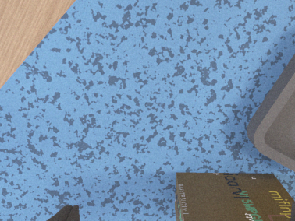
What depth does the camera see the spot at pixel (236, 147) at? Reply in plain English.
The depth is 10.9 in.
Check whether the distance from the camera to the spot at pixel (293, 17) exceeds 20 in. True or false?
False
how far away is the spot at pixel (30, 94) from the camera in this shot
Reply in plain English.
Close to 10.5 in.
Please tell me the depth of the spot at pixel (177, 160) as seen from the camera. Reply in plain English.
It's roughly 11.0 in from the lens.
